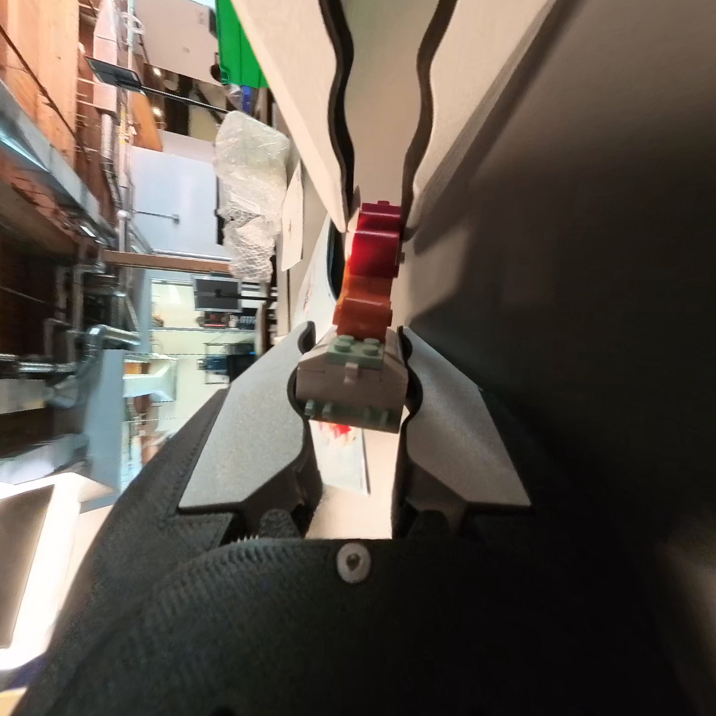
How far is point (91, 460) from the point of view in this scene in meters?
4.115

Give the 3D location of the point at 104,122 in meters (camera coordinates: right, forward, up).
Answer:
(-3.875, 4.594, 3.607)

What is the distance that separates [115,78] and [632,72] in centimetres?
371.3

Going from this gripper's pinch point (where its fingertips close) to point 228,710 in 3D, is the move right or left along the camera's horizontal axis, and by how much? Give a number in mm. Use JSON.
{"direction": "left", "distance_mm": 16}

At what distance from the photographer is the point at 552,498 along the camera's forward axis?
0.211 feet

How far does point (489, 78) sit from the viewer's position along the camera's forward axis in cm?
7.1

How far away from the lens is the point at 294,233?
45.0cm

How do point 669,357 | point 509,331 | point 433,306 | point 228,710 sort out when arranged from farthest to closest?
point 433,306
point 509,331
point 669,357
point 228,710

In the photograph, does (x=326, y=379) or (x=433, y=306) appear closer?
(x=326, y=379)

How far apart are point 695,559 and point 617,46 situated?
0.111 m

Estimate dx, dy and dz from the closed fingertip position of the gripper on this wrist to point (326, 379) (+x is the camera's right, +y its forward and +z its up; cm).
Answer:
(-0.9, -6.7, -2.1)

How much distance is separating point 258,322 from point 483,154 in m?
2.455

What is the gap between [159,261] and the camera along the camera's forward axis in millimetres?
4515

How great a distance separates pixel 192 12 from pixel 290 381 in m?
7.909

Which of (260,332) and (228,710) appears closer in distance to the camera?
(228,710)

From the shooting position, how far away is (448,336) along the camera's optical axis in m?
0.124

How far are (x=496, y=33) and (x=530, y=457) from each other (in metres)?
0.096

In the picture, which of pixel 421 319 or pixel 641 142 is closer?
pixel 641 142

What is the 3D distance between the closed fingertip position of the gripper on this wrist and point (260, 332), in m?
2.339

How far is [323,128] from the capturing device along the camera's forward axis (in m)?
0.081

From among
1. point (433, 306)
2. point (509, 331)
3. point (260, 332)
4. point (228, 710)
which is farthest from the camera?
point (260, 332)

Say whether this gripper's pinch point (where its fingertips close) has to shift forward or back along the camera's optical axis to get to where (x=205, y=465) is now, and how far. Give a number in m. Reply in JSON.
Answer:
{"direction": "back", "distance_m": 0.082}

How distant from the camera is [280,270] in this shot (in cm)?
61.3

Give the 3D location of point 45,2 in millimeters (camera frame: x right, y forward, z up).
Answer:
(-4347, 4181, 4954)

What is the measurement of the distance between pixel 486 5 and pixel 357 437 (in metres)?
0.203

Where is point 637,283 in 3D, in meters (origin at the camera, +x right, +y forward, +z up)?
(0.061, 0.066, 0.016)

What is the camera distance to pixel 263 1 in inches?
2.50
